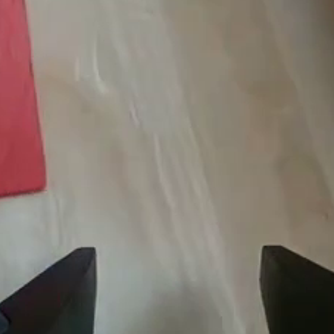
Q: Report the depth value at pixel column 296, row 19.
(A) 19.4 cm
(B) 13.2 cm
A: A
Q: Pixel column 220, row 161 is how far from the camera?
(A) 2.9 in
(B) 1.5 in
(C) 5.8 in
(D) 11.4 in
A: C
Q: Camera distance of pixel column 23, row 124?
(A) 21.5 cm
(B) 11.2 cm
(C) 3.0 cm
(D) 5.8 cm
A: B
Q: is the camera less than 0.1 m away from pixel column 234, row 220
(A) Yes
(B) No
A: B
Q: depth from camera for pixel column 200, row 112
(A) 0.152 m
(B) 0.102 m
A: A
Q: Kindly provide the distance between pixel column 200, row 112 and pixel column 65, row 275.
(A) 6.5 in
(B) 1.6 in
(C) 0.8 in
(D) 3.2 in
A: D
